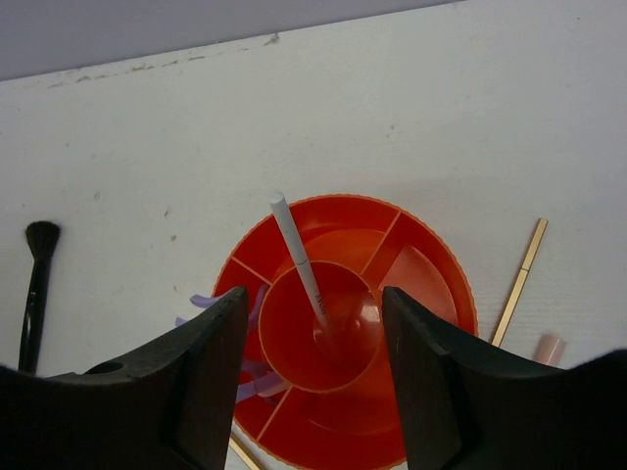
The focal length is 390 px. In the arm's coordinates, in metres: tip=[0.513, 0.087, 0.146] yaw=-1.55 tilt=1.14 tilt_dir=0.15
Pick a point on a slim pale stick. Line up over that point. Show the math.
Slim pale stick: at (507, 312)
Spot straight below the gripper: (346, 313)
Offset right in the picture ≈ 0.097 m
Offset up in the picture ≈ 0.004 m
Picture right, in the arm's axes = (cos(yaw), sin(yaw)) = (cos(-1.55), sin(-1.55)) = (0.021, -1.000)
Picture up, in the arm's axes = (-sin(yaw), cos(yaw)) = (1.000, 0.021)
Move = offset right × picture right + offset up × picture up = 0.097 × (0.021, -1.000) + 0.004 × (1.000, 0.021) = (0.006, -0.097) m
Target = tip + move = (0.513, 0.087) + (0.006, -0.097) = (0.519, -0.010) m
Distance to move = √(0.006² + (-0.097)²) = 0.097 m
Lined up already (within 0.02 m)? 0.097 ≥ 0.02, so no
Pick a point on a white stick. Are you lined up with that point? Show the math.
White stick: at (279, 206)
Spot straight below the gripper: (346, 313)
Offset right in the picture ≈ -0.008 m
Offset up in the picture ≈ 0.033 m
Picture right, in the arm's axes = (cos(yaw), sin(yaw)) = (cos(-1.55), sin(-1.55)) = (0.021, -1.000)
Picture up, in the arm's axes = (-sin(yaw), cos(yaw)) = (1.000, 0.021)
Move = offset right × picture right + offset up × picture up = -0.008 × (0.021, -1.000) + 0.033 × (1.000, 0.021) = (0.033, 0.009) m
Target = tip + move = (0.513, 0.087) + (0.033, 0.009) = (0.546, 0.096) m
Distance to move = √(0.033² + 0.009²) = 0.034 m
Lined up (within 0.02 m)? 0.034 ≥ 0.02, so no
